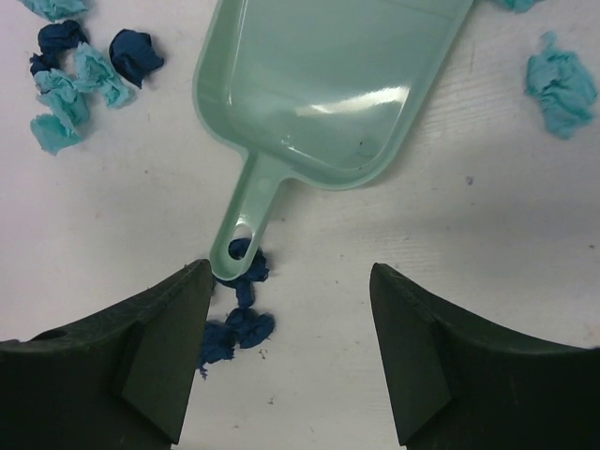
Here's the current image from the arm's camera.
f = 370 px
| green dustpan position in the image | (328, 84) |
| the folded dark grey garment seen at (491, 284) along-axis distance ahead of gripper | Not in frame. |
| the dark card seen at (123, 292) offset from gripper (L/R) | No dark card in view. |
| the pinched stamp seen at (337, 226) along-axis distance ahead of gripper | Pinched stamp not visible. |
